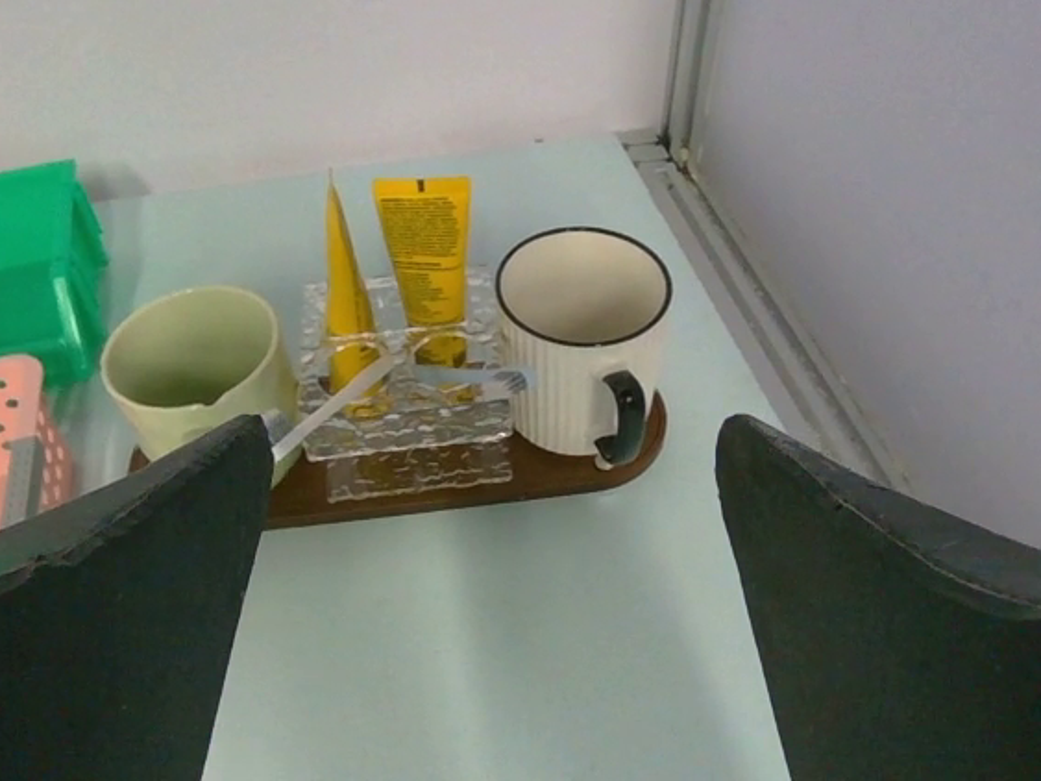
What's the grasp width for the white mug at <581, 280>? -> 7.7 cm
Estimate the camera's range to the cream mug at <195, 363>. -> 43.8 cm
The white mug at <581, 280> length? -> 12.2 cm
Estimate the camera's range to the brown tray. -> 44.1 cm
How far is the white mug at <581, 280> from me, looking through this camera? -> 43.9 cm
